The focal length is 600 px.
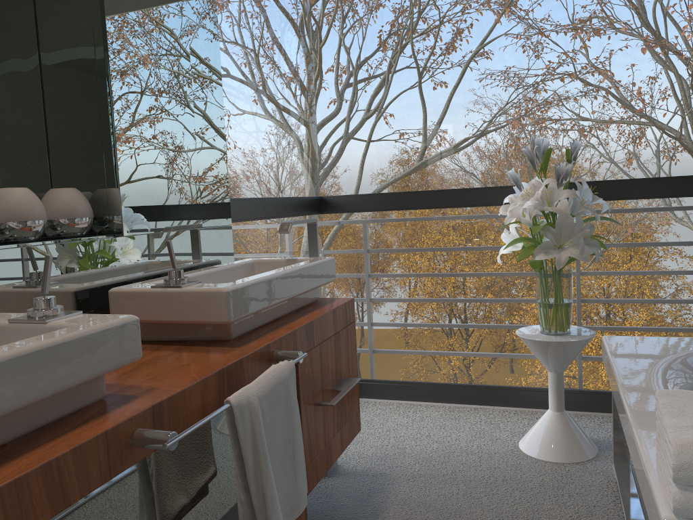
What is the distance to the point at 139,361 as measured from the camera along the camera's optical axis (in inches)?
53.7

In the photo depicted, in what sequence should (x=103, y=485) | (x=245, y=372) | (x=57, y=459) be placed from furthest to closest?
(x=245, y=372), (x=103, y=485), (x=57, y=459)

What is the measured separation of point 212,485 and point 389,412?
1.75 meters

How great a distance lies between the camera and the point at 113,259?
1636 millimetres

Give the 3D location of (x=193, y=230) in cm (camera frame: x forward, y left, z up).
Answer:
(200, 51, 8)

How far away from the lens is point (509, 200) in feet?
7.84

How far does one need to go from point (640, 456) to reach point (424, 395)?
1.90 meters

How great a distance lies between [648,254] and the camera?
31.7 metres

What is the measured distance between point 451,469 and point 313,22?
4624 millimetres

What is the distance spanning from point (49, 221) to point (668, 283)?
3.80 meters

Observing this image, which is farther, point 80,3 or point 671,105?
point 671,105

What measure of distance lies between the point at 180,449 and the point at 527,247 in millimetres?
1526

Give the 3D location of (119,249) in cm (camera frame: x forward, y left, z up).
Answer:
(166, 63, 1)

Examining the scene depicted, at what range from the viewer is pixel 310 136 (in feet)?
47.3

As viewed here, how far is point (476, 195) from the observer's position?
2901mm

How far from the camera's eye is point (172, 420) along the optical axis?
1108 millimetres

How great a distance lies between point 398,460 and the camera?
2419 mm

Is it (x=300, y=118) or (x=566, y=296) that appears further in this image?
(x=300, y=118)

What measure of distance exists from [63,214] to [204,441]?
699 millimetres

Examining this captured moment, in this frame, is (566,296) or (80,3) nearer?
(80,3)

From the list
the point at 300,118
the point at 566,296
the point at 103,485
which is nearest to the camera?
the point at 103,485

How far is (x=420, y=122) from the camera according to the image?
5168 mm

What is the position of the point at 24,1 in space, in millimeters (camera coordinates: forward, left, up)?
(1642, 881, 690)
